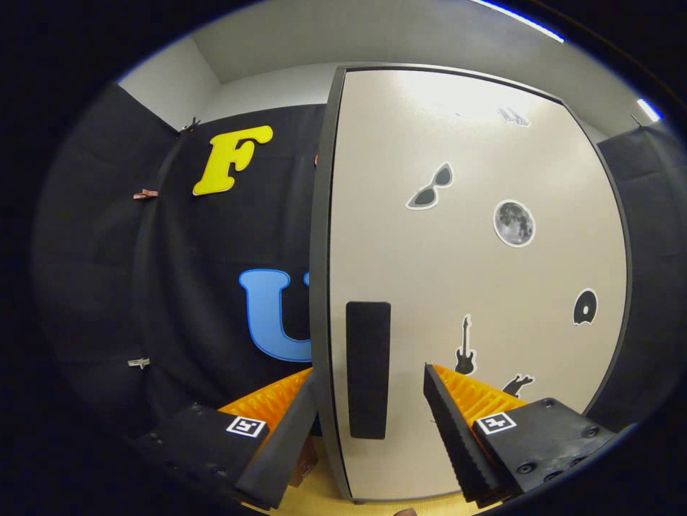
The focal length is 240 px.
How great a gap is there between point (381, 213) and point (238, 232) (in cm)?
54.8

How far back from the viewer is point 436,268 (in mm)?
162

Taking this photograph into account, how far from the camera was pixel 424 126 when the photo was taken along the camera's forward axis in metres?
0.176

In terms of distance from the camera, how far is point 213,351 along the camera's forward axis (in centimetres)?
58.5

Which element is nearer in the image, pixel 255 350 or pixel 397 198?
pixel 397 198

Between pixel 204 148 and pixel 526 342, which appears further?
pixel 204 148

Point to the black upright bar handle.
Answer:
[368, 369]

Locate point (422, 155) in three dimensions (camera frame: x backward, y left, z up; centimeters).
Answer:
(-17.3, -6.6, 10.1)

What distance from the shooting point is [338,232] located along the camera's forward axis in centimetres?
17.1

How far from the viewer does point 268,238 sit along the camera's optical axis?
617mm

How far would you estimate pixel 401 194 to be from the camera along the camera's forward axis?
17.1cm

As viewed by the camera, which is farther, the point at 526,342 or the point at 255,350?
the point at 255,350

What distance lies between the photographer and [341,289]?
16.5 cm

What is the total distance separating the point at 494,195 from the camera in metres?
0.161

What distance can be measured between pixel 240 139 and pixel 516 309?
2.793 feet

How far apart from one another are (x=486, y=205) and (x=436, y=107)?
5.25 inches

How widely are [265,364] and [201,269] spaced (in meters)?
0.369

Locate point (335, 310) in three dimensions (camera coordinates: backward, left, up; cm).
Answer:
(-16.2, 0.6, -4.3)
